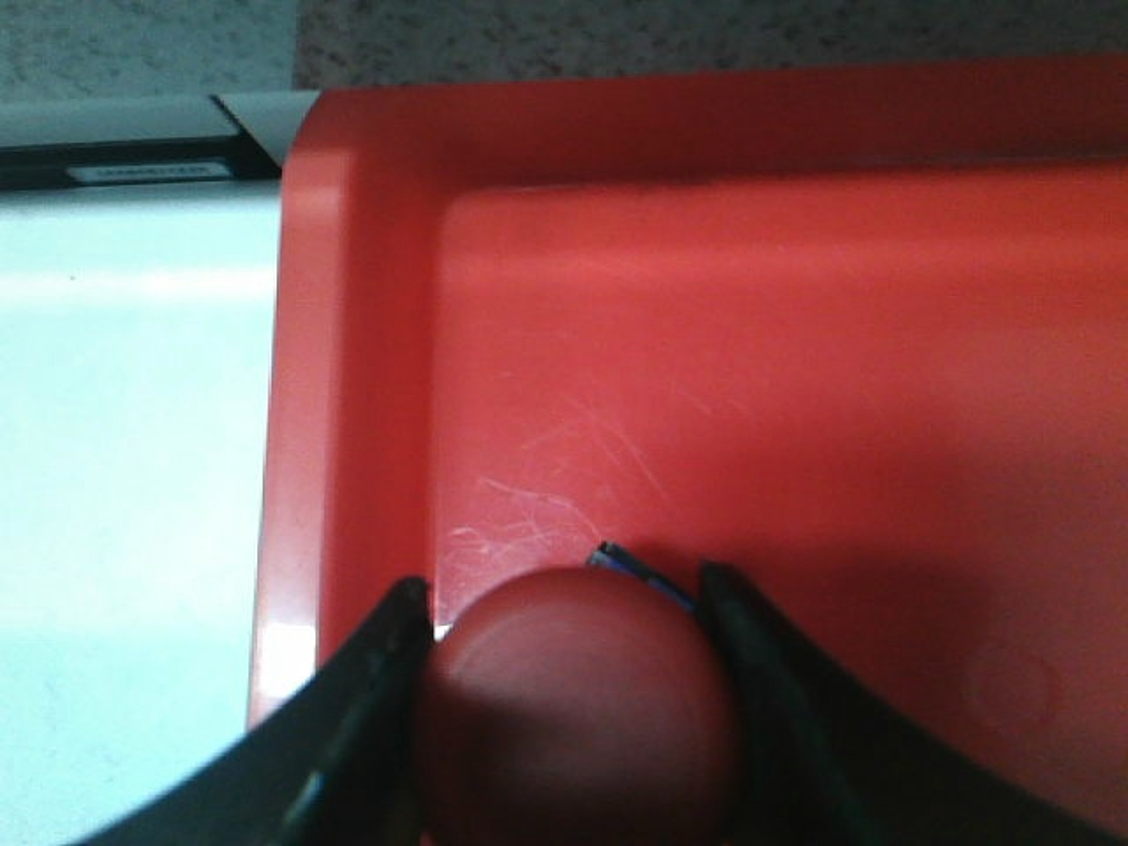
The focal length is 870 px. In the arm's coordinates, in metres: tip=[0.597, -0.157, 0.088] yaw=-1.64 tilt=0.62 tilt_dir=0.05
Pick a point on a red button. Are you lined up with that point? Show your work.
Red button: at (582, 707)
Spot straight below the gripper: (580, 640)
Offset right in the image ≈ 0.002 m
Offset up in the image ≈ -0.007 m
Image right, in the arm's axes = (cos(yaw), sin(yaw)) = (cos(-1.64), sin(-1.64)) = (-0.069, -0.998)
Image up, in the arm's axes = (-sin(yaw), cos(yaw)) = (0.998, -0.069)
Move = offset right × image right + offset up × image up = 0.002 × (-0.069, -0.998) + (-0.007) × (0.998, -0.069) = (-0.007, -0.002) m
Goal = tip + move = (0.597, -0.157) + (-0.007, -0.002) = (0.590, -0.159) m
Distance to move = √((-0.007)² + (-0.002)²) = 0.007 m
Lined up (within 0.02 m)? 0.007 < 0.02, so yes
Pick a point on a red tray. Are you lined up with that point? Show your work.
Red tray: at (845, 335)
Spot straight below the gripper: (580, 640)
Offset right in the image ≈ 0.053 m
Offset up in the image ≈ 0.061 m
Image right, in the arm's axes = (cos(yaw), sin(yaw)) = (cos(-1.64), sin(-1.64)) = (-0.069, -0.998)
Image up, in the arm's axes = (-sin(yaw), cos(yaw)) = (0.998, -0.069)
Move = offset right × image right + offset up × image up = 0.053 × (-0.069, -0.998) + 0.061 × (0.998, -0.069) = (0.057, -0.057) m
Goal = tip + move = (0.597, -0.157) + (0.057, -0.057) = (0.654, -0.214) m
Distance to move = √(0.057² + (-0.057)²) = 0.081 m
Lined up (within 0.02 m)? 0.081 ≥ 0.02, so no
